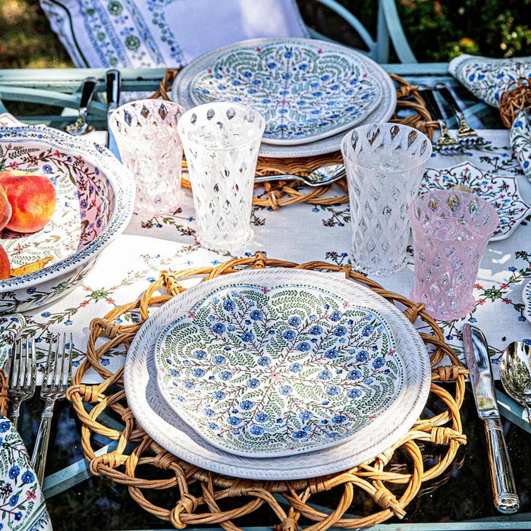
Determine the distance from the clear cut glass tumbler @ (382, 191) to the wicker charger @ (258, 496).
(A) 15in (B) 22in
(A) 15in
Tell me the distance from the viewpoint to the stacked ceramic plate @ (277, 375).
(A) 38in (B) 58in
(A) 38in
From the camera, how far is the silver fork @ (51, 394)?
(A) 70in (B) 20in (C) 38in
(C) 38in
